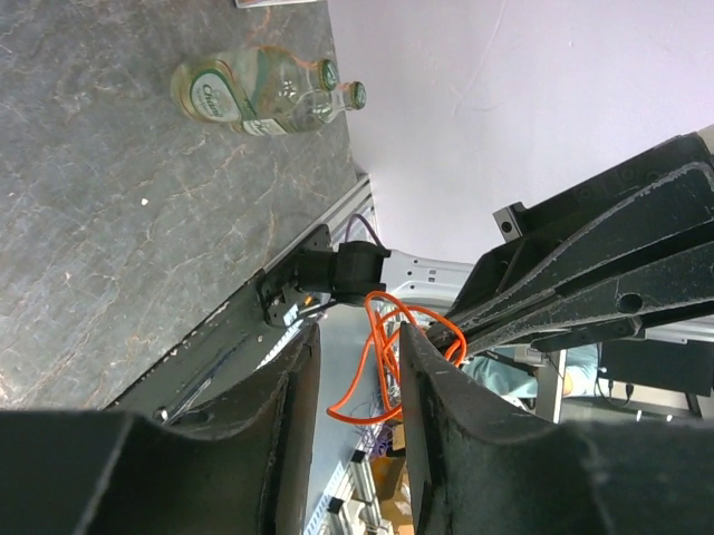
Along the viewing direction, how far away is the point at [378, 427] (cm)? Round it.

The point at [378, 427] sits about 104 cm away.

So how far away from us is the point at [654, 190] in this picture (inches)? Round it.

The camera is 6 in from the point at [654, 190].

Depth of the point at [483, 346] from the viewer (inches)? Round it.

Estimated at 7 in.

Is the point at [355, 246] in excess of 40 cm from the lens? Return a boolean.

true

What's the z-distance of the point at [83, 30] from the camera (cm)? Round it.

35 cm or so.

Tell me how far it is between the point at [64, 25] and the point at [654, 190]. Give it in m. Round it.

It's about 0.42 m.

